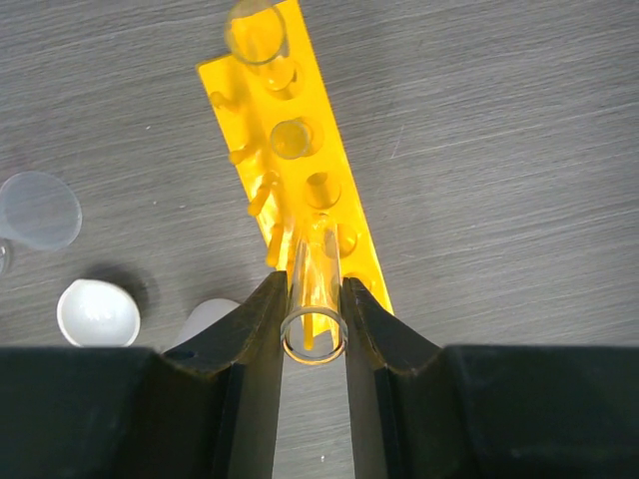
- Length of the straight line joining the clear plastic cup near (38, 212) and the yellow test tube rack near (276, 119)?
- 22.6 cm
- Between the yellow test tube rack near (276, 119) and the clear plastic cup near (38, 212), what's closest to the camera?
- the yellow test tube rack
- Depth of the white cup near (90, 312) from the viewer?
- 31.6 cm
